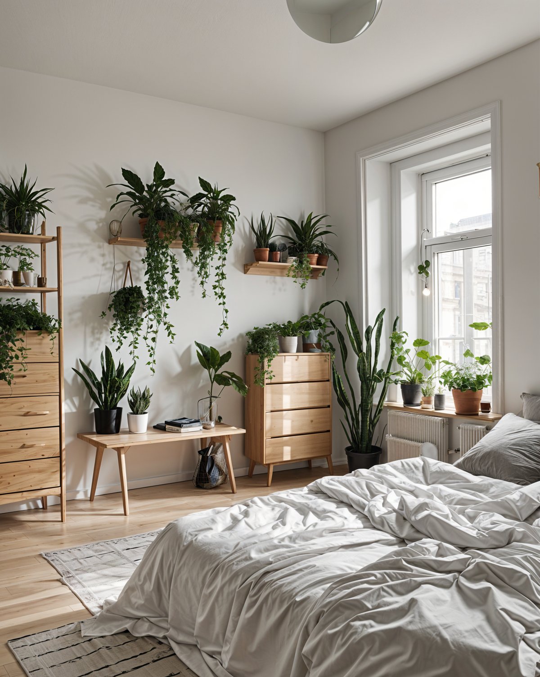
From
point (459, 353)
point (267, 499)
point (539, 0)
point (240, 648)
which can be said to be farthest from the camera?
point (459, 353)

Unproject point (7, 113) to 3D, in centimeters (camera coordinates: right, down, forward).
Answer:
(-172, -147, 391)

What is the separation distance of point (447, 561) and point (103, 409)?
2.87 m

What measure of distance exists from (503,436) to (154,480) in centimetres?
255

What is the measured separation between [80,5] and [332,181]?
260 cm

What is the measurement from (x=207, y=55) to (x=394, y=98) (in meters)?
1.53

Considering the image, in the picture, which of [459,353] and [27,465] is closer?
[27,465]

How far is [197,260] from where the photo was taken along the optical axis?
14.9 ft

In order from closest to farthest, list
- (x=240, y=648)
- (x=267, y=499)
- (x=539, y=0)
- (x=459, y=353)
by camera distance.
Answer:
(x=240, y=648) → (x=267, y=499) → (x=539, y=0) → (x=459, y=353)

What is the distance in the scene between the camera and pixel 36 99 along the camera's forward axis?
4012mm

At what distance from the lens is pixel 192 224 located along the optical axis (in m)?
4.32

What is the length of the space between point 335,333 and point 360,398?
2.26 feet

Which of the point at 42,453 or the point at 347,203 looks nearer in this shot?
the point at 42,453

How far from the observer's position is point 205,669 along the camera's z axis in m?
1.96

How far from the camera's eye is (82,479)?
419 cm

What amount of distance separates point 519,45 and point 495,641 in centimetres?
354

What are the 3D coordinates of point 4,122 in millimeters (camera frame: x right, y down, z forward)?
(-1732, -1410, 3898)

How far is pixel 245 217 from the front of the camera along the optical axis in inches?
191

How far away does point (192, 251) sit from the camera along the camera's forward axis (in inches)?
182

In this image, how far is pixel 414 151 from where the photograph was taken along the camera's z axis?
465cm

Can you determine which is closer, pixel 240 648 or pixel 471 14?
pixel 240 648

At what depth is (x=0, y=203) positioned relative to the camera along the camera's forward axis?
3.62 meters

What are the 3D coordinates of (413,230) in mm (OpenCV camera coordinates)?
(1178, -891, 4906)
